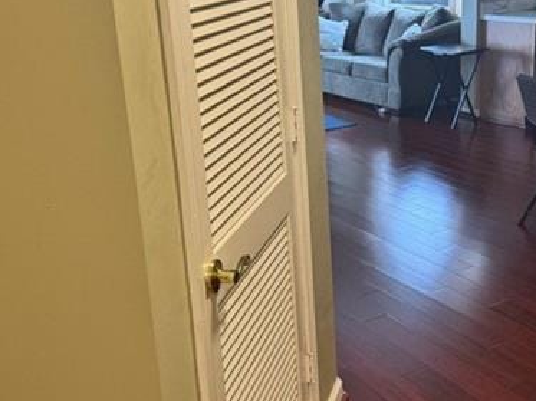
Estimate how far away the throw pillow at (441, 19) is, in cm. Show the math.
Opposite edges: (422, 28), (457, 17)
Real size ~ 32.8 cm
Size in the image = sqrt((457 - 422)**2 + (28 - 17)**2) = 37 px
Focal length ~ 740 px
Distance = focal length * real size / size in the image = 740 * 32.8 / 37 = 656.0 cm
